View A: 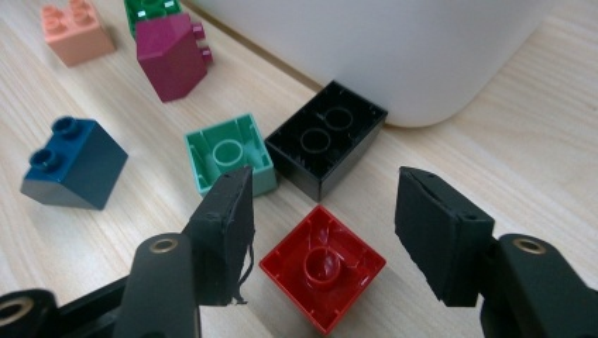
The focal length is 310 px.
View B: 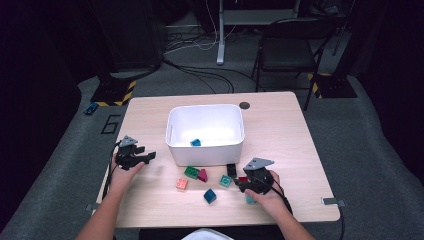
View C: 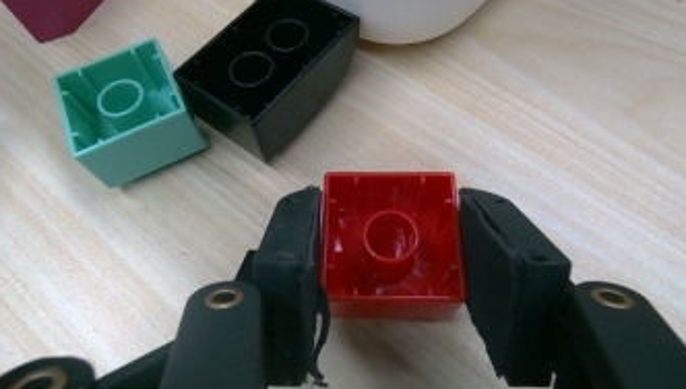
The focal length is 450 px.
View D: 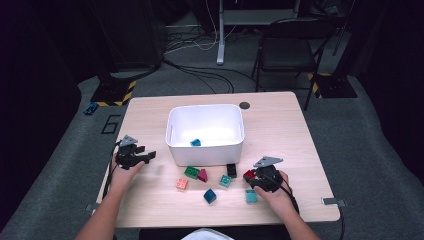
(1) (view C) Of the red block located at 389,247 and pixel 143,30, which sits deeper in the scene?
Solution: Pixel 143,30.
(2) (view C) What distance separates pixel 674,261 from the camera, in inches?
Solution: 4.7 inches.
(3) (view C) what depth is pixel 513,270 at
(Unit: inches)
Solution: 2.8 inches.
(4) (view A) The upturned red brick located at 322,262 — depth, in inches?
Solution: 4.3 inches.
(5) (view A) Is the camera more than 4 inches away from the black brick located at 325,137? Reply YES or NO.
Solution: YES.
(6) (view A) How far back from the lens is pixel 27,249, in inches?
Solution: 5.3 inches.
